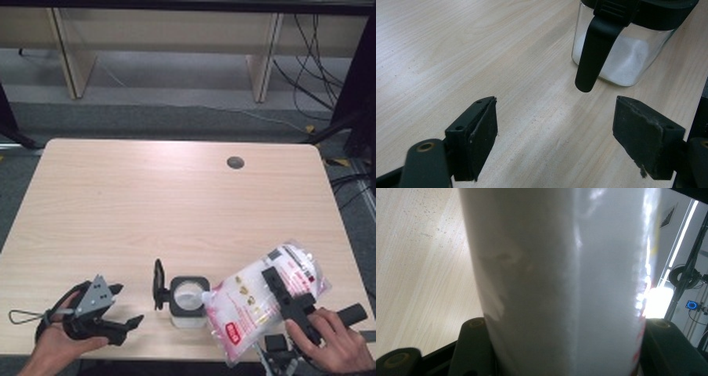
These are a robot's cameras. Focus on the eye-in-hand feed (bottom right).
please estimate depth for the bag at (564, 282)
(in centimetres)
5.1 centimetres
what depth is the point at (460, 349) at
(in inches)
2.5 inches
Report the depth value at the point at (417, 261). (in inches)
8.5 inches
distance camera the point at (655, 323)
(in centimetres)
7.3 centimetres
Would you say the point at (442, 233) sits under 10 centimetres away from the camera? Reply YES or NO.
NO
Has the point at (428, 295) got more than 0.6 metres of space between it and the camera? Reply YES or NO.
NO
